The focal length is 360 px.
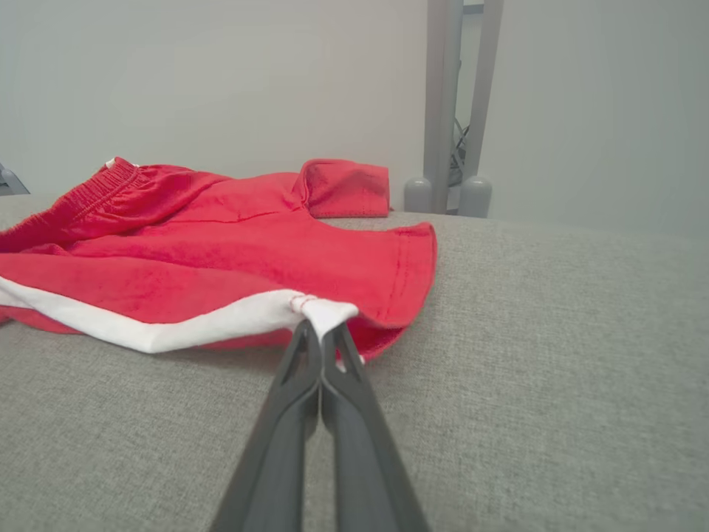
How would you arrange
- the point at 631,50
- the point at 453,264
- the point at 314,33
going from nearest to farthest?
the point at 453,264, the point at 631,50, the point at 314,33

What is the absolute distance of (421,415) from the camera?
137 millimetres

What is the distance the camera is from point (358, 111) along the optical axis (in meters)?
0.466

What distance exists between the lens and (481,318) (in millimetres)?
173

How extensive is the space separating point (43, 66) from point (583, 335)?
783 mm

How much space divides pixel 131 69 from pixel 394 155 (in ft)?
1.298

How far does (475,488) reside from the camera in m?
0.116

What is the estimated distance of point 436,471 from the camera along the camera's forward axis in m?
0.121

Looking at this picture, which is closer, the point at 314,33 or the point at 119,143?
the point at 314,33

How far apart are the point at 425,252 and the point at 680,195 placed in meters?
0.397

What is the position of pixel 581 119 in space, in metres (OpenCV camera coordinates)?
(0.235, -0.152, 0.411)

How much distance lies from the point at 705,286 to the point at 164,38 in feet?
1.933

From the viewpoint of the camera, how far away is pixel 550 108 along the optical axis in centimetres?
41.3

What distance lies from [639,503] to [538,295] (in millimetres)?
93

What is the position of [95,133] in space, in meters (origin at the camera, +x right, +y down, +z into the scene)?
(-0.452, -0.234, 0.603)

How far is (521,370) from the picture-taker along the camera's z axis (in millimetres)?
150

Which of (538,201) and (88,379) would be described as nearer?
(88,379)

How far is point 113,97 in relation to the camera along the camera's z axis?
1.789ft

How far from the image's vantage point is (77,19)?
47.6 cm

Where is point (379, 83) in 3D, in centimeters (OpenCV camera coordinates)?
(2.8, -20.9, 43.9)

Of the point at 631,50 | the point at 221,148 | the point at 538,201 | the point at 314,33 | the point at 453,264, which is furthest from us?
the point at 221,148

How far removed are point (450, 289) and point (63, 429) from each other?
191mm

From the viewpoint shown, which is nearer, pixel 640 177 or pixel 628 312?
pixel 628 312
